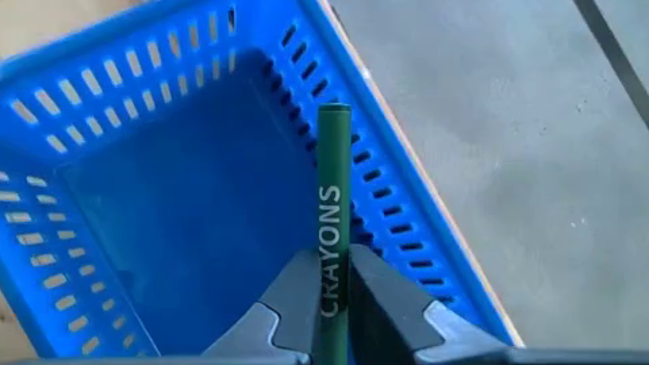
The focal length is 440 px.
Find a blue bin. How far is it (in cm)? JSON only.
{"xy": [116, 148], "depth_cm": 16.5}
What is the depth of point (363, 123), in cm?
13.7
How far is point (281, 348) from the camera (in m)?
0.060
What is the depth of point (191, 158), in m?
0.170
